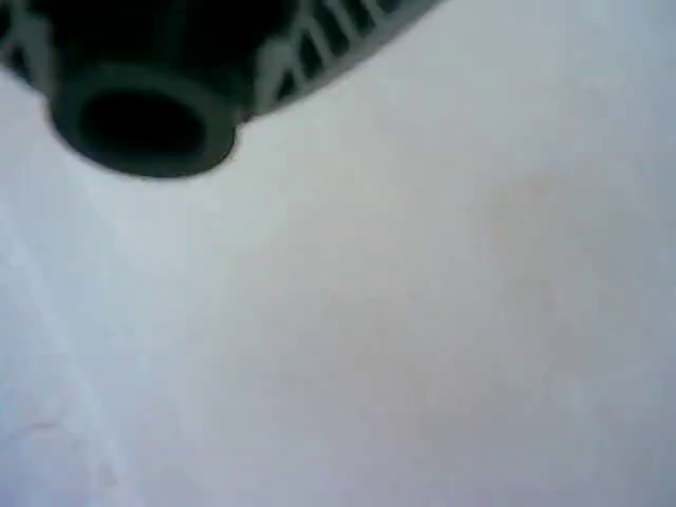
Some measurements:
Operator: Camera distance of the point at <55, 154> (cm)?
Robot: Roughly 22.5 centimetres.
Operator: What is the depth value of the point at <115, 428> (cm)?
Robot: Around 23.5 centimetres.
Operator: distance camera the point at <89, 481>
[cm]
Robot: Close to 23.2 centimetres.
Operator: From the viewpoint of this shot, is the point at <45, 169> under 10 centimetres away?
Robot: nope
